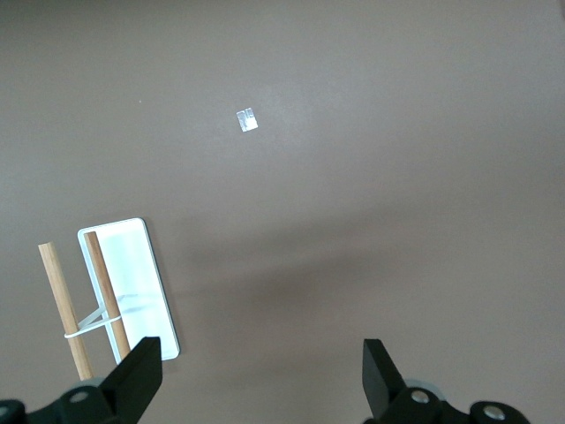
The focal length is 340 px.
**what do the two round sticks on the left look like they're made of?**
light-coloured wood

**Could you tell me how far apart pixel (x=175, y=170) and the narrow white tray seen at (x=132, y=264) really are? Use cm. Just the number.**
16.4

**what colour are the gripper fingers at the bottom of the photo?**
the gripper fingers are black.

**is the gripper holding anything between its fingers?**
no, there's nothing held between the fingers.

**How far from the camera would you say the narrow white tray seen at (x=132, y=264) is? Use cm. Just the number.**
53.9

